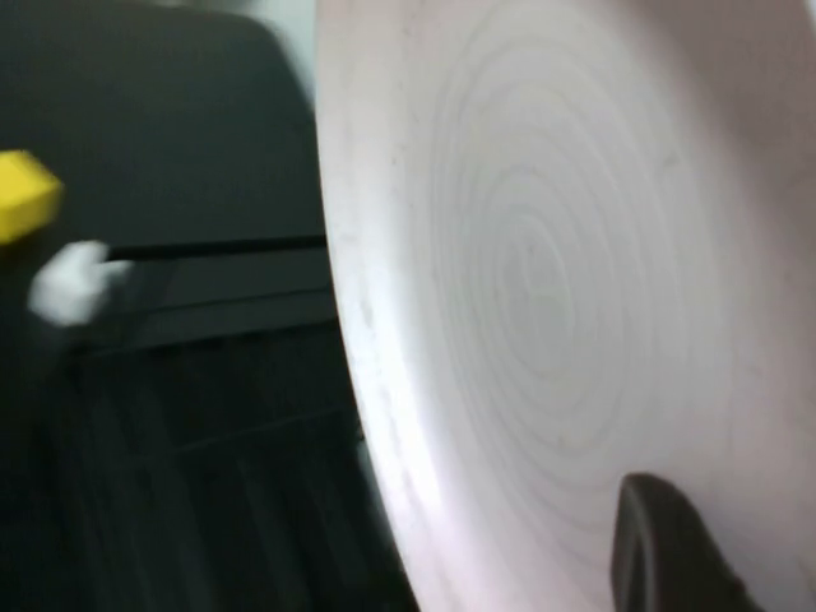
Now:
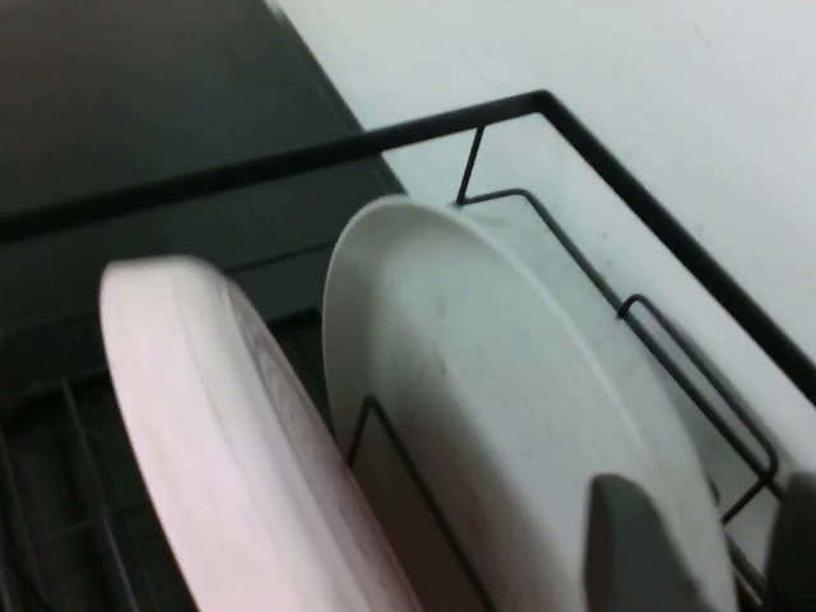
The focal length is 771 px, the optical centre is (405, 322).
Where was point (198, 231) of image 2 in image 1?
[252, 245]
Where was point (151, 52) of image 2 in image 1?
[212, 86]
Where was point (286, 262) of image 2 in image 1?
[315, 282]
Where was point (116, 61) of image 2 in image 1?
[186, 87]
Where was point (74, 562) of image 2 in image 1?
[187, 472]
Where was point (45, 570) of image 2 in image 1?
[168, 475]
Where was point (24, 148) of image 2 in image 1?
[120, 147]
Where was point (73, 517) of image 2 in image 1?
[183, 441]
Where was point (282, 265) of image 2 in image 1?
[313, 284]
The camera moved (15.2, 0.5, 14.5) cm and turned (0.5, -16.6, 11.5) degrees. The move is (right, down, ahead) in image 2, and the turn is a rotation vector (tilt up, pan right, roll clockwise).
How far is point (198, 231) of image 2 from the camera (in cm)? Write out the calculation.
In image 1: (252, 245)
Lens distortion: small
Without the rotation = (252, 245) rotated by (-0.5, 16.6, -11.5) degrees = (465, 262)
Disparity in x = 465 − 198 = 267 px
Pixels from centre = 465 − 405 = 60 px
Depth = (focal length × move right − pixels from centre × move ahead) ÷ disparity = (771 × 15.2 − 60 × 14.5) ÷ 267 = (11719.2 − 870) ÷ 267 = 10849.2 ÷ 267 = 40.6 cm
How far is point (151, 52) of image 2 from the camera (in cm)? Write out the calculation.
In image 1: (212, 86)
Lens distortion: small
Without the rotation = (212, 86) rotated by (-0.5, 16.6, -11.5) degrees = (398, 121)
Disparity in x = 398 − 151 = 247 px
Pixels from centre = 398 − 405 = -7 px
Depth = (focal length × move right − pixels from centre × move ahead) ÷ disparity = (771 × 15.2 − (-7) × 14.5) ÷ 247 = (11719.2 − (-101.5)) ÷ 247 = 11820.7 ÷ 247 = 47.9 cm
